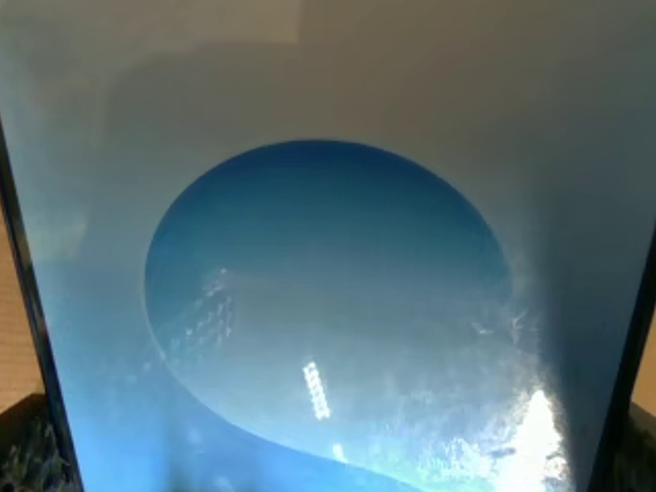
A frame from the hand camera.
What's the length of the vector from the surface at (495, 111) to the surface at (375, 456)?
4.7 cm
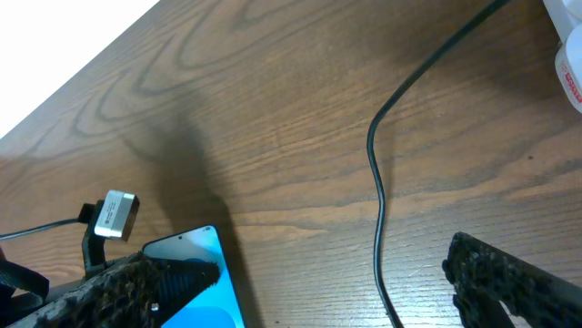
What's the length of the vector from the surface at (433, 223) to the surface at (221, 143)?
23.5 cm
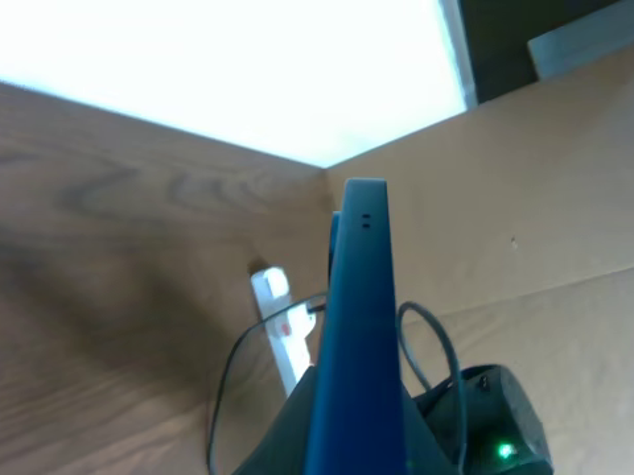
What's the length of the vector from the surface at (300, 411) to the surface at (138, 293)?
41.8 cm
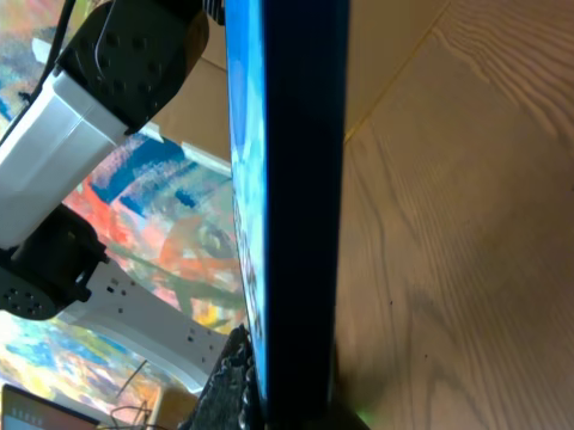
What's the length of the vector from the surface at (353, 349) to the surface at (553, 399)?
27.1 cm
